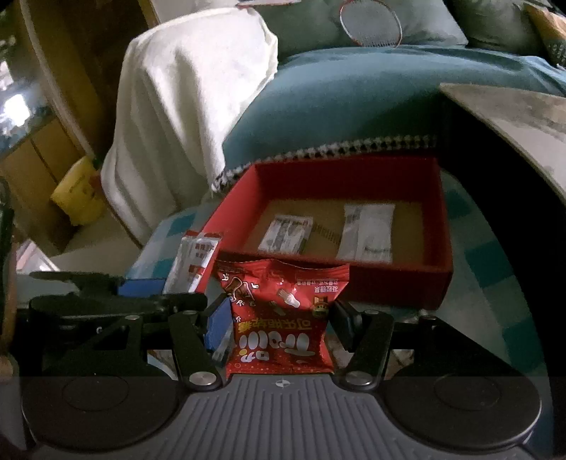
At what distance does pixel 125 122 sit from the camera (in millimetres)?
380

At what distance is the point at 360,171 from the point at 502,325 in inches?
10.36

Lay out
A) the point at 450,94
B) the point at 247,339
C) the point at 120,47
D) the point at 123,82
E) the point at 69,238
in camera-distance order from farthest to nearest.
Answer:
1. the point at 69,238
2. the point at 120,47
3. the point at 123,82
4. the point at 450,94
5. the point at 247,339

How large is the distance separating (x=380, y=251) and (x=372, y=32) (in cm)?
76.4

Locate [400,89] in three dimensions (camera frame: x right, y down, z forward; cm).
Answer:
(16.1, -21.4, 30.3)

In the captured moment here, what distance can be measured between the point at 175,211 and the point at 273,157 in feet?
0.820

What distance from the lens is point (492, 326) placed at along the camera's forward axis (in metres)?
0.192

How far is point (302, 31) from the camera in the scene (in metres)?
0.657

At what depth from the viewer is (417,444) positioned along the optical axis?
0.033 meters

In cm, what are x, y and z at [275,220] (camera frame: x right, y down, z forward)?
(-1.7, -2.9, 37.2)

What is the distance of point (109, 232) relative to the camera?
1026 mm

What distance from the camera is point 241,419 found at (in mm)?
43

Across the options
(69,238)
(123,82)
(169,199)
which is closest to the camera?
(123,82)

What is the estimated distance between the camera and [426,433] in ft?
0.114

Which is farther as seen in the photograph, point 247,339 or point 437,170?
point 437,170

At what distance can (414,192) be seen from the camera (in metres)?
0.326

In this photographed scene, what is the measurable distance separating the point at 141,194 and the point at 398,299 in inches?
19.61

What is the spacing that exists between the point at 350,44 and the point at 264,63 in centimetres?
32.3

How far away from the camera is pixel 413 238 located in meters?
0.293

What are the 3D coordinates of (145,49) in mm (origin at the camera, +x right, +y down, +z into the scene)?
(-225, -304, 287)

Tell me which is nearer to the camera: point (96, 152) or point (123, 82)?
point (123, 82)

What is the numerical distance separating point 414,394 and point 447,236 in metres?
0.203

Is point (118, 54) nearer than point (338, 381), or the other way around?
point (338, 381)
